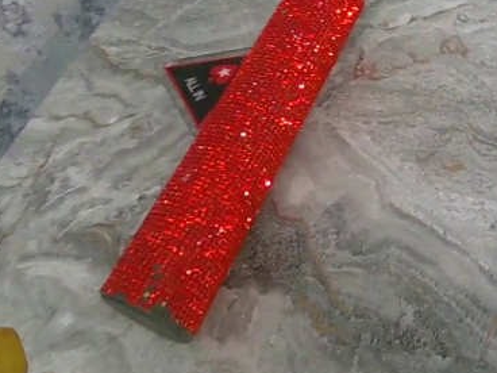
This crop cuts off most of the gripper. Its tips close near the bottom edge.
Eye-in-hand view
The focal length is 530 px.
Q1. Are my finger tips less than 8 cm off from the red glitter microphone? Answer yes or no.
A1. No

Q2. How far is the small dark card from the end effector fingertips in centimetres?
A2. 21.1 cm

